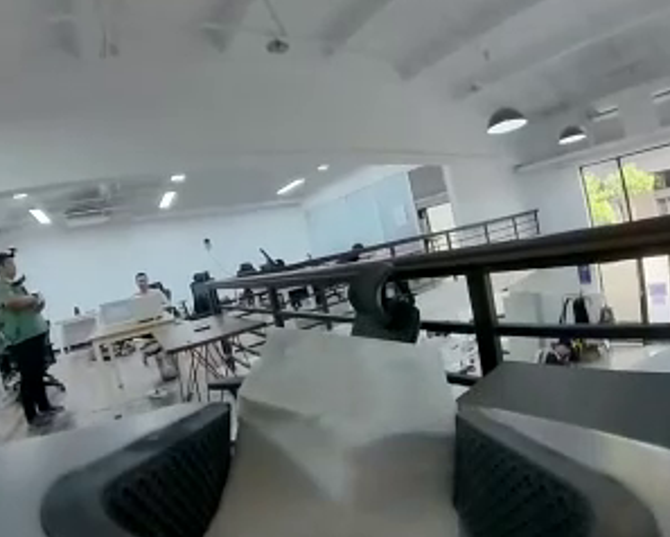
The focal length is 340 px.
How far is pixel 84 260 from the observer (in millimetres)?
6787

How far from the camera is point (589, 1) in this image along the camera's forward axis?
10.493 ft

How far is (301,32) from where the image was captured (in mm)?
3855

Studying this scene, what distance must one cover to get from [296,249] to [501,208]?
4.665 m

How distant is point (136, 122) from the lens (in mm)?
3038

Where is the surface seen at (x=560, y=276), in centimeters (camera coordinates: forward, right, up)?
(772.5, 572.8, -26.1)

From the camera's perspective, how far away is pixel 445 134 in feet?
18.131

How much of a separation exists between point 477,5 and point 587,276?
23.321 ft

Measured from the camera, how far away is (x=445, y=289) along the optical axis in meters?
5.910

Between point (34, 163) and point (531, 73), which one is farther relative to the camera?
point (531, 73)

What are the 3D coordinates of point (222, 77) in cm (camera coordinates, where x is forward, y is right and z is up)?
(354.5, -133.2, 220.4)

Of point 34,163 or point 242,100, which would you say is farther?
point 242,100

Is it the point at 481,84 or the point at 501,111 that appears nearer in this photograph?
the point at 501,111

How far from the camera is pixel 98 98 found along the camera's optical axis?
2.810 m

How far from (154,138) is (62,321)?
5.946 metres

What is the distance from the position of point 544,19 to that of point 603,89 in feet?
8.281

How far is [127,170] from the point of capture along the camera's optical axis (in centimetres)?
299.0
